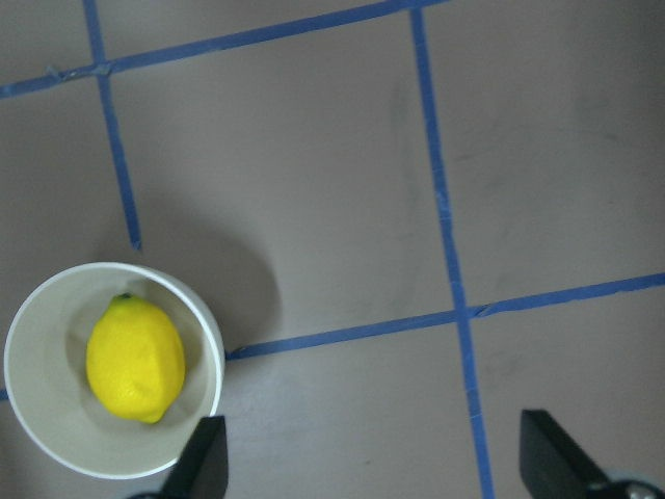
What is the projected distance from the fingertips to the bowl at x=43, y=396 along the approach direction?
(A) 0.075 m
(B) 0.178 m
(C) 0.116 m
=> (B)
What lateral offset do the fingertips have to make up to be aligned with the bowl at x=43, y=396?
(A) left by 0.222 m
(B) right by 0.222 m
=> (A)
